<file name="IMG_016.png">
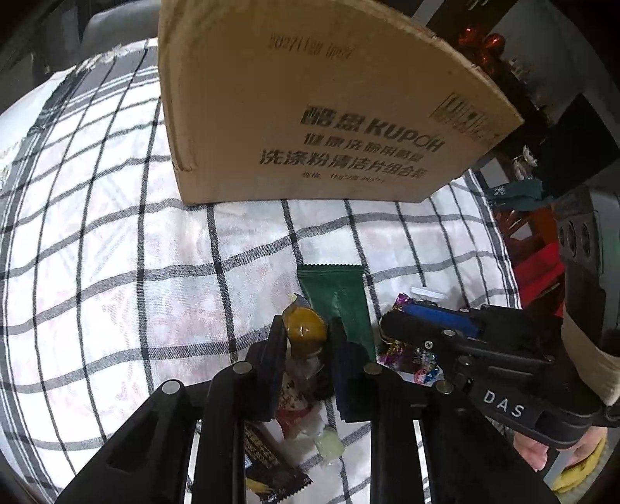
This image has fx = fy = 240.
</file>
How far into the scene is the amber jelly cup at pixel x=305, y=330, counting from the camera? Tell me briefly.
I'd say 112 millimetres.

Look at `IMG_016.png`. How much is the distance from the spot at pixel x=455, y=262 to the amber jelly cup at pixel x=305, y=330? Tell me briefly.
Around 205 millimetres.

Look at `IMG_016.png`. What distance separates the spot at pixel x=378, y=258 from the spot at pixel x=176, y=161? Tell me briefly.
About 167 millimetres apart.

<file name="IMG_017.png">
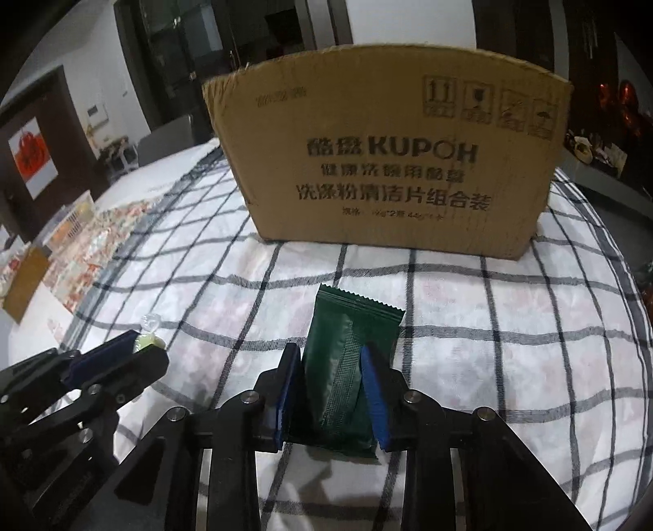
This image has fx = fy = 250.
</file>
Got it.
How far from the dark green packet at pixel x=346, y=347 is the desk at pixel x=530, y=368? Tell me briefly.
Roughly 121 millimetres.

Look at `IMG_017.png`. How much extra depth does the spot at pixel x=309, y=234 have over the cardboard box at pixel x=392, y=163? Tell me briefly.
70 millimetres farther.

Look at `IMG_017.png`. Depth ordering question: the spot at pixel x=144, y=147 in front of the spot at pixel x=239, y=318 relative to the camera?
no

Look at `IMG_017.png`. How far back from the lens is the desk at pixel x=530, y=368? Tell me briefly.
Close to 115 millimetres.

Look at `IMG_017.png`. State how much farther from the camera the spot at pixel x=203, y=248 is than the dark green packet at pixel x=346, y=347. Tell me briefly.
by 119 millimetres

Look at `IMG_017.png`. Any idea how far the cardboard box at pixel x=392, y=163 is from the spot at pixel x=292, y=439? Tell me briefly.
I'd say 160 millimetres.

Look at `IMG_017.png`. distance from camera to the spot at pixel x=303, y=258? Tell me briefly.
That's 206 millimetres.

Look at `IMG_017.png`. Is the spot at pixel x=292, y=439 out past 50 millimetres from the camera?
yes

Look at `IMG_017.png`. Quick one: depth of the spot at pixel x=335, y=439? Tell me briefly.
Somewhere near 101 millimetres.

